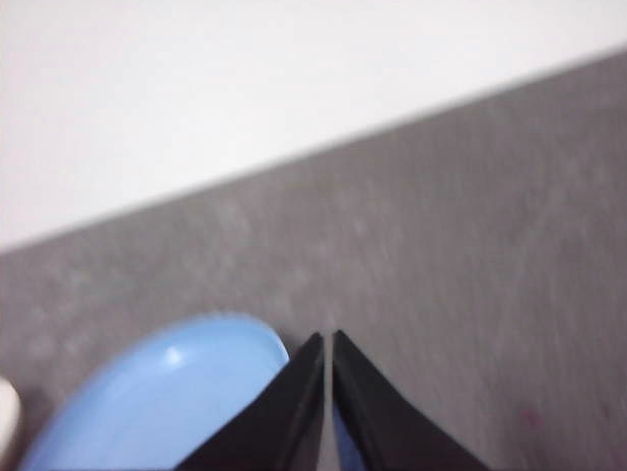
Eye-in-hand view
Q: How far does pixel <72, 22> lie from the point of view of this shot?
A: Estimated at 63 centimeters.
Q: How far back from the lens is the blue plate at <166, 401>?
A: I'd estimate 36 centimeters.
Q: Can you tell how far the white plate at <3, 415> is from the camera?
A: 40 centimeters, roughly.
